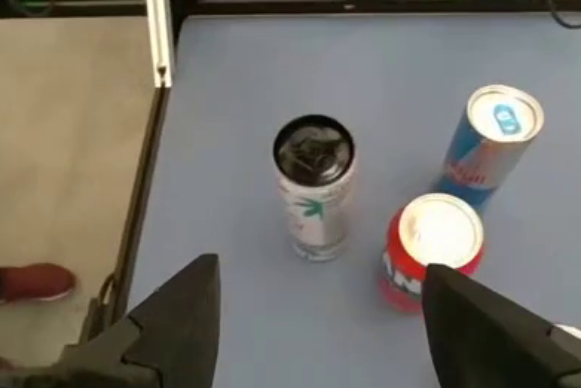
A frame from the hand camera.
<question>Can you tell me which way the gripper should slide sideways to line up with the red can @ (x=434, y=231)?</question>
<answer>Right</answer>
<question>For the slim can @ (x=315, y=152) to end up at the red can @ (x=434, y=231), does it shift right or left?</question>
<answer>Right</answer>
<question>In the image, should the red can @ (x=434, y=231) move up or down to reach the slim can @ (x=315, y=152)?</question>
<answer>Up</answer>
